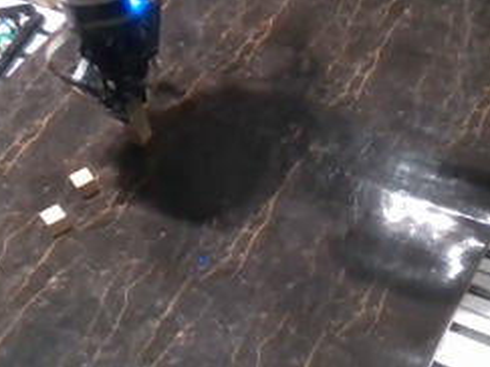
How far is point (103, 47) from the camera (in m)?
0.890
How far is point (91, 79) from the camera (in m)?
0.888
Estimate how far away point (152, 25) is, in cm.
95.6
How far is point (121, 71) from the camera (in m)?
0.921
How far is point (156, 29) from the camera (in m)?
0.960
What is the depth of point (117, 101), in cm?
95.1
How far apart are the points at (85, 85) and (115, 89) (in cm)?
5.4
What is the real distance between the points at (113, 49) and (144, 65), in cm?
6.5
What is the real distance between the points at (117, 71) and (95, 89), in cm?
3.1
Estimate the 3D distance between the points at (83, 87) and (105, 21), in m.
0.071
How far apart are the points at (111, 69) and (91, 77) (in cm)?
2.8
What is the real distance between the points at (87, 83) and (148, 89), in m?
0.111
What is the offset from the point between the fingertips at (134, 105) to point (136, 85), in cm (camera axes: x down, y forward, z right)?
-2.1, -0.3, 0.3
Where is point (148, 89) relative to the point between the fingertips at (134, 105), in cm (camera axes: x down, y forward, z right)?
-1.7, -0.5, 1.6
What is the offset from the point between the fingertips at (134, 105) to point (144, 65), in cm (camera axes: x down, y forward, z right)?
-4.0, -3.1, 1.7
